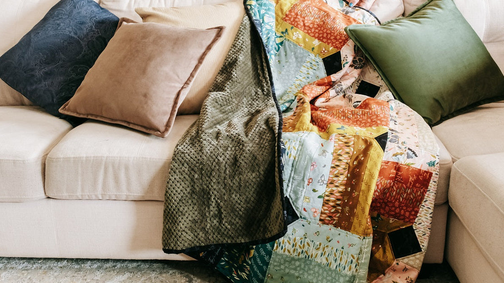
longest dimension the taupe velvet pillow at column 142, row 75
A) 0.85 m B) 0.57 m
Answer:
B
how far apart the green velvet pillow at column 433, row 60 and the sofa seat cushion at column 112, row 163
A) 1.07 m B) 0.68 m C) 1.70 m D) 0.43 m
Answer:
A
